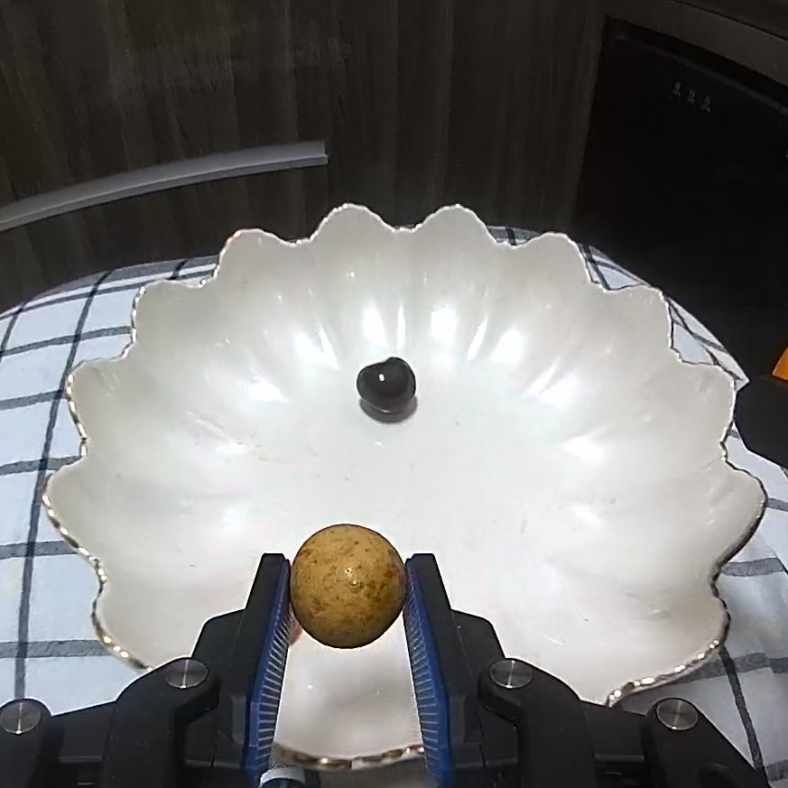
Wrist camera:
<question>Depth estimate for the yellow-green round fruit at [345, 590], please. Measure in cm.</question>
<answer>10.4 cm</answer>
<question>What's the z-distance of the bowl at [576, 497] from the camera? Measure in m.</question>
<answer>0.237 m</answer>
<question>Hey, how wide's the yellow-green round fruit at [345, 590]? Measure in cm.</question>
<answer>2.3 cm</answer>
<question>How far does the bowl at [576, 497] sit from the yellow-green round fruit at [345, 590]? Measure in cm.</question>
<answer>16.9 cm</answer>
